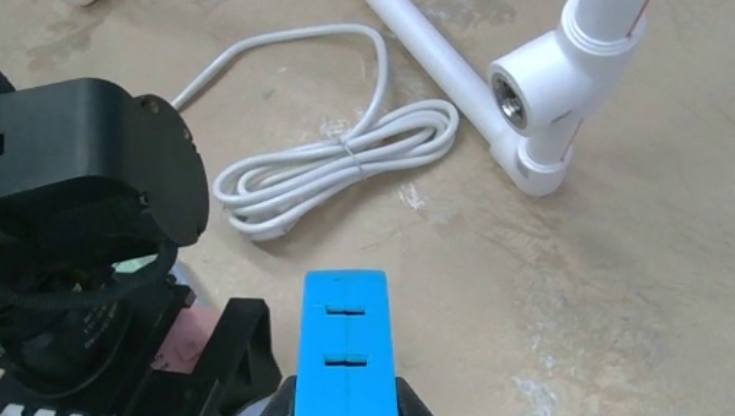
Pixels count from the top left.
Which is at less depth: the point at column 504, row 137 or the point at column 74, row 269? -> The point at column 74, row 269, I think.
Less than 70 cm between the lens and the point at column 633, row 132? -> Yep.
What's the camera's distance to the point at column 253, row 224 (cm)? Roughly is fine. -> 41 cm or so.
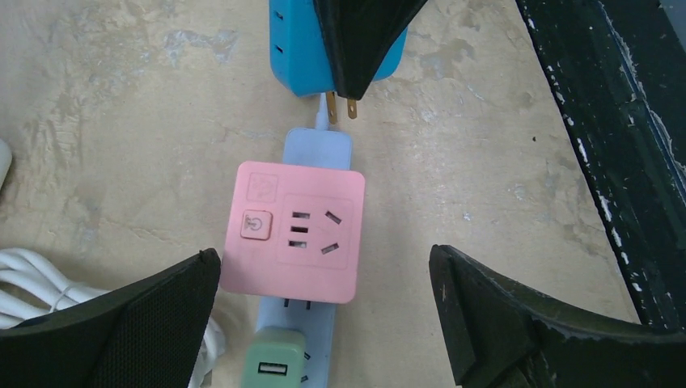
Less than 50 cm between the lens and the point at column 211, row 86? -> Yep.
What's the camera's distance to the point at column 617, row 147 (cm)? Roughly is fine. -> 26 cm or so.
